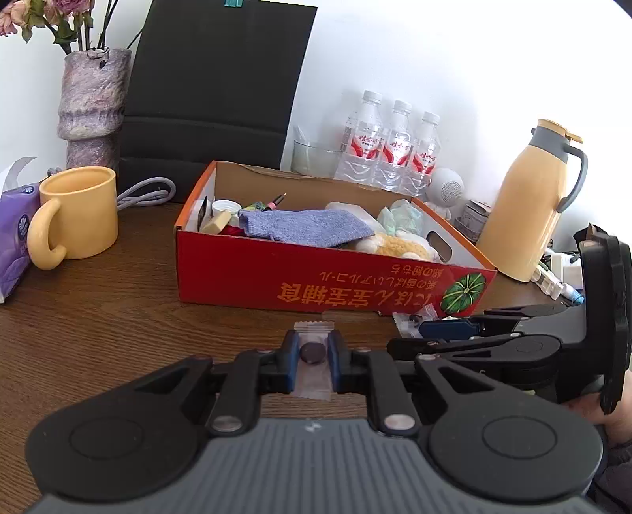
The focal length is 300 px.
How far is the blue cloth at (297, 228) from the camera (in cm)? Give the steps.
Physical size ≈ 14.0 cm
Edges: (240, 228), (371, 228)
Apparent size = 371 - 240 = 131 px
Depth = focal length × physical size / apparent size = 300 × 14.0 / 131 = 32.1 cm
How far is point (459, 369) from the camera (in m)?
0.084
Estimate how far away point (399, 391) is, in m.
0.073
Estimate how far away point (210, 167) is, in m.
0.360
